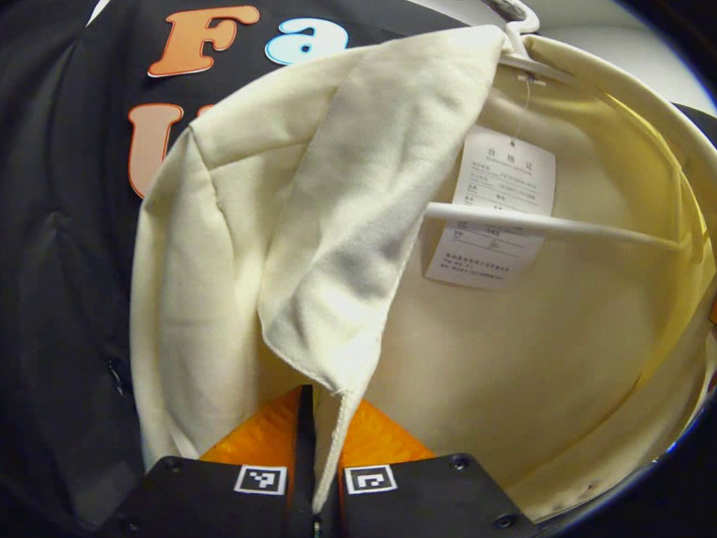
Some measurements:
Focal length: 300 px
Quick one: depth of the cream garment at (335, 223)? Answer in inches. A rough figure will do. ~4 in
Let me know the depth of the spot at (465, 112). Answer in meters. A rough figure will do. ~0.08 m
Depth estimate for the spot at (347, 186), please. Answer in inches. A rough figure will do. ~4 in
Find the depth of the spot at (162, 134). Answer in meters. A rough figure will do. ~0.50 m
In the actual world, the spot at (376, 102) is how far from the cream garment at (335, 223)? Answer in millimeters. ~53 mm
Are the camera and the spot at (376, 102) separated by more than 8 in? nope
